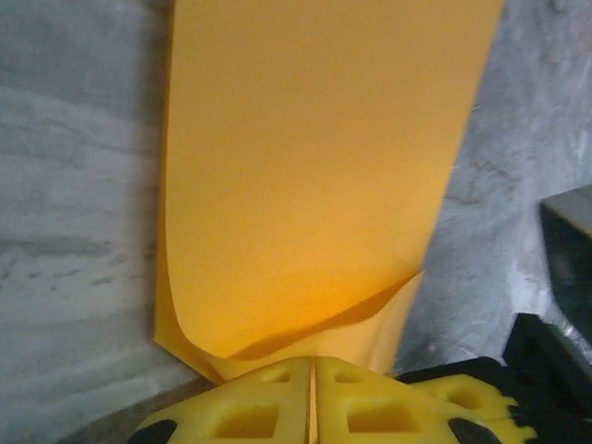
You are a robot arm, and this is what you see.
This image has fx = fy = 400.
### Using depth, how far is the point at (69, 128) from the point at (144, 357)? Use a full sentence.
The point at (144, 357) lies at a distance from the point at (69, 128) of about 4 cm.

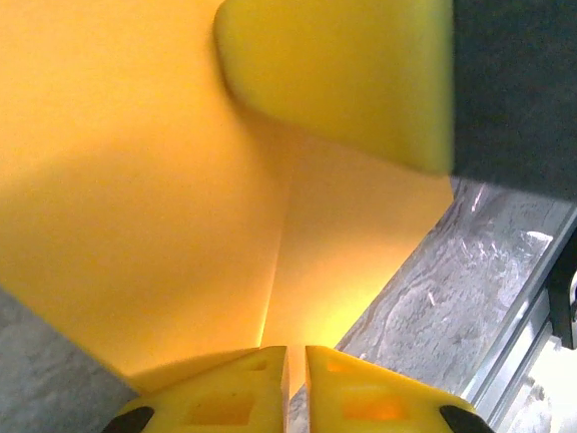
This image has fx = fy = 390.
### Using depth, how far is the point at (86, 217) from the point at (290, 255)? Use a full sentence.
The point at (290, 255) lies at a distance from the point at (86, 217) of about 4 cm.

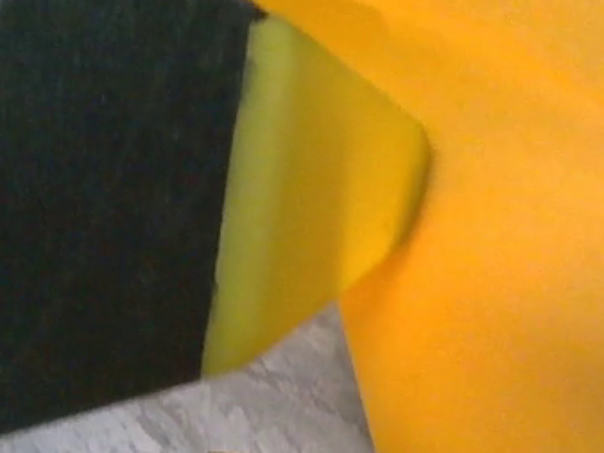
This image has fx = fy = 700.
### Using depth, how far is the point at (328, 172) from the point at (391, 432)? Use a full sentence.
The point at (391, 432) lies at a distance from the point at (328, 172) of about 5 cm.

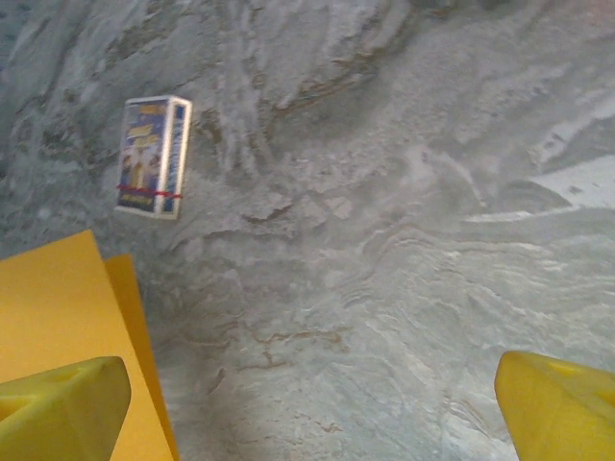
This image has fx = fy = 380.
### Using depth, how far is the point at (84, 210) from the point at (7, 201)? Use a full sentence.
The point at (7, 201) lies at a distance from the point at (84, 210) of about 22 cm.

